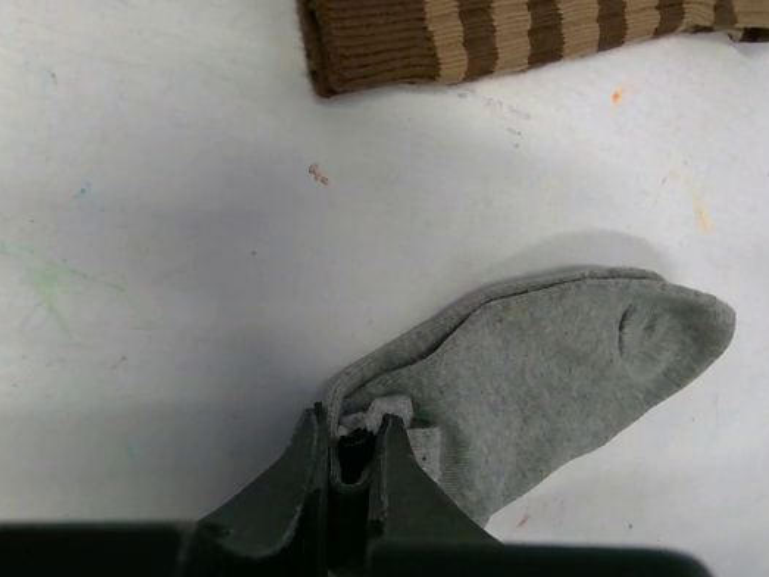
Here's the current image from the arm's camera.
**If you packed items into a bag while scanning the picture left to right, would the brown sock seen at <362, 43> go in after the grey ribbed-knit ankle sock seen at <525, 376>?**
no

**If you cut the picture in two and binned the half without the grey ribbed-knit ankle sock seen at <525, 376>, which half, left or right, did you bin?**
left

